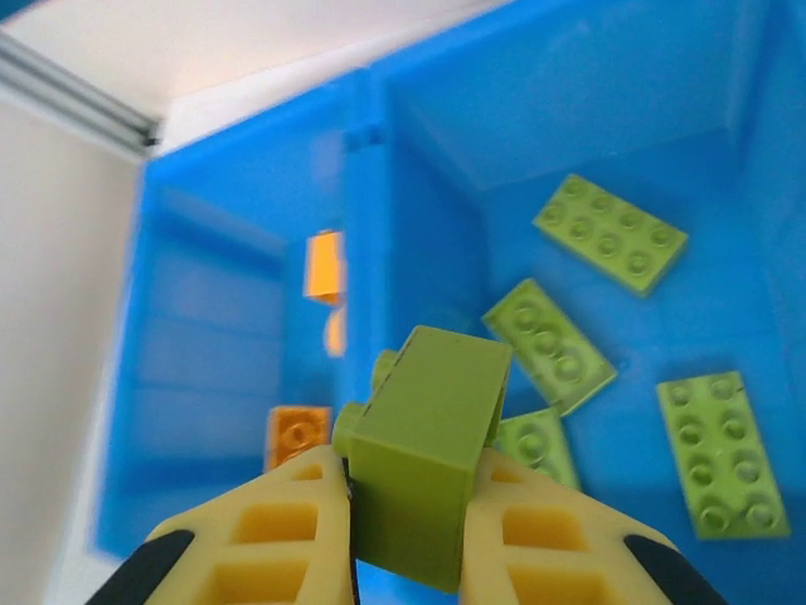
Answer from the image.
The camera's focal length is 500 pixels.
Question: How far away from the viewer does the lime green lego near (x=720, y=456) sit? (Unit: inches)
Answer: I'd say 7.9 inches.

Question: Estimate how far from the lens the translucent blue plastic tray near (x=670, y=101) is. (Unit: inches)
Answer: About 8.5 inches.

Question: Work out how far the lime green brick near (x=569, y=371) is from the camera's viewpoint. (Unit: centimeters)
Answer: Roughly 23.6 centimeters from the viewpoint.

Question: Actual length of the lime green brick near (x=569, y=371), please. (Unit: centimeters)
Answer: Approximately 6.3 centimeters.

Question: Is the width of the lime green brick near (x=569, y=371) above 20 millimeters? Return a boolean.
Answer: true

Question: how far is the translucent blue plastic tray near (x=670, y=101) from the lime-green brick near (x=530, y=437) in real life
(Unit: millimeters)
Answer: I get 165 millimeters.

